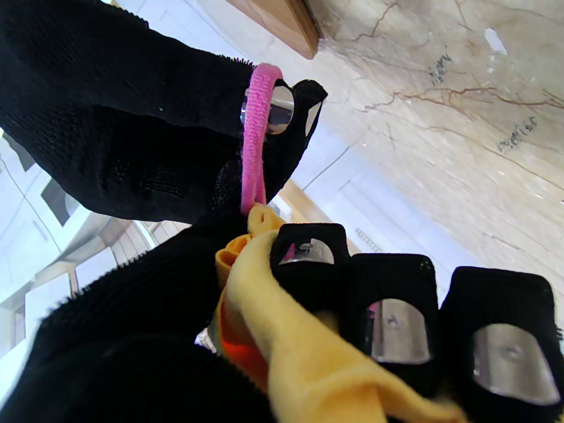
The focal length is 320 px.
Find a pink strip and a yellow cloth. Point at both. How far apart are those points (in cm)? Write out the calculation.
Pink strip: at (267, 72), depth ≈ 9.6 cm
Yellow cloth: at (326, 385), depth ≈ 5.4 cm
Offset in the image plane ≈ 7.5 cm
Depth offset = 9.6 - 5.4 = 4.2 cm
Straight-line distance = sqrt(offset in the image plane^2 + depth offset^2) = sqrt(7.5^2 + 4.2^2) = 8.6 cm
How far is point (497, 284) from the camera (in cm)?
7.0
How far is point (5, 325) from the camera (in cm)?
74.7
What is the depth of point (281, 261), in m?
0.078
